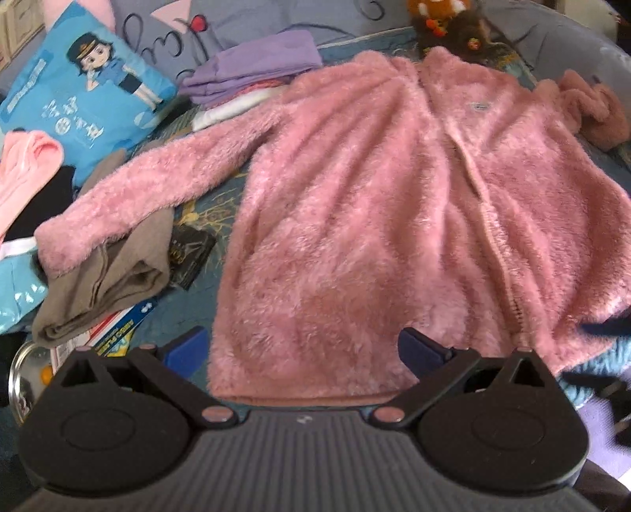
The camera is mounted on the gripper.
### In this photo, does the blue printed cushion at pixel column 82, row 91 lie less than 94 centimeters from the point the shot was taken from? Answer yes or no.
Yes.

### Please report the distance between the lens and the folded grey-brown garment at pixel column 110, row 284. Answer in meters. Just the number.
0.255

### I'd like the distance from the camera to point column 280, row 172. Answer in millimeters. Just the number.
301

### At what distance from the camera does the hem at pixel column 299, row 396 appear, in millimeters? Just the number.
184

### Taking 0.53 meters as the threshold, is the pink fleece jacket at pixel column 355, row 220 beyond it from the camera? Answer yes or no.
No.

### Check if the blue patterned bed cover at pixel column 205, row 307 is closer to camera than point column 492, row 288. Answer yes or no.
No.

